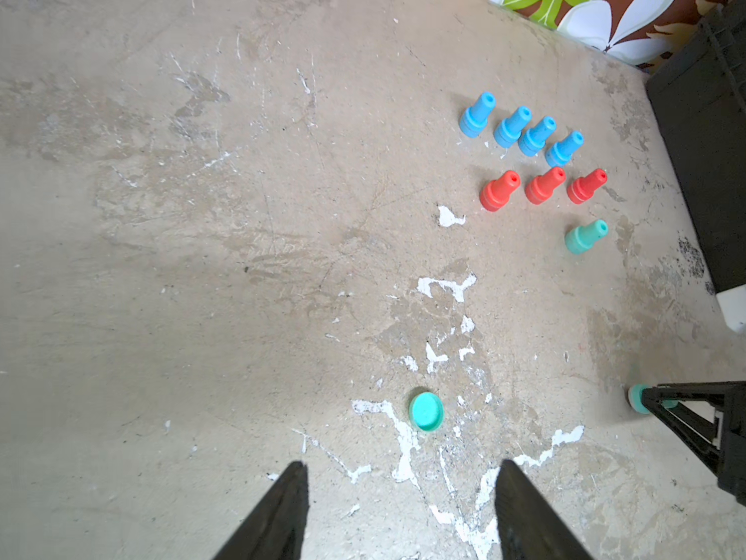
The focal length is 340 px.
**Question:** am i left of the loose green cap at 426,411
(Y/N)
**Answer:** Y.

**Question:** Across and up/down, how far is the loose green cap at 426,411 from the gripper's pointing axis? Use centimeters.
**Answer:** 1.6 centimeters to the right and 10.2 centimeters down.

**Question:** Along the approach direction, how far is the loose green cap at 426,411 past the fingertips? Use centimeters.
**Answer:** 12.5 centimeters.

